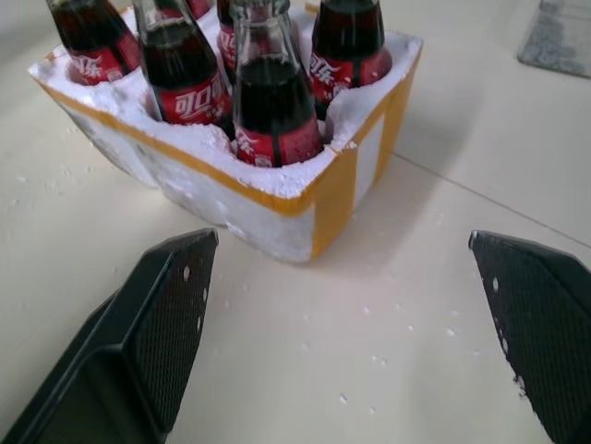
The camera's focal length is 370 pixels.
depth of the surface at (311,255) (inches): 11
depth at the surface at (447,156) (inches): 13
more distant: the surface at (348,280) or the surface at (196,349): surface at (348,280)
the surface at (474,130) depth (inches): 14
